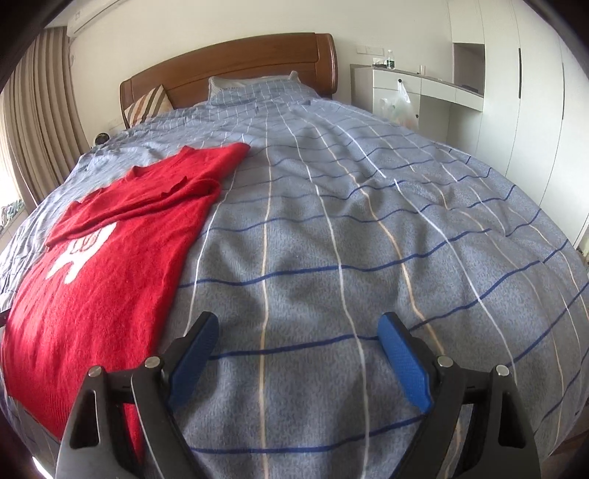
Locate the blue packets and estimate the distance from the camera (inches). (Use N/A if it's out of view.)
N/A
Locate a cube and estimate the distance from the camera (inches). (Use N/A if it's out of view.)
N/A
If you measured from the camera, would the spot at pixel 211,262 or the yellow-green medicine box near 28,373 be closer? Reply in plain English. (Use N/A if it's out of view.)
N/A
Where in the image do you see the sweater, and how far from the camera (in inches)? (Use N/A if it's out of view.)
110,265, 5.7 inches
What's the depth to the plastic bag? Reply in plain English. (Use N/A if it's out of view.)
In camera coordinates, the plastic bag has a depth of 46.9 inches.
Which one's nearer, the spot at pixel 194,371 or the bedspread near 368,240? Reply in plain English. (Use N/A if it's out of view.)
Of the two, the spot at pixel 194,371 and the bedspread near 368,240, the one nearest the camera is the spot at pixel 194,371.
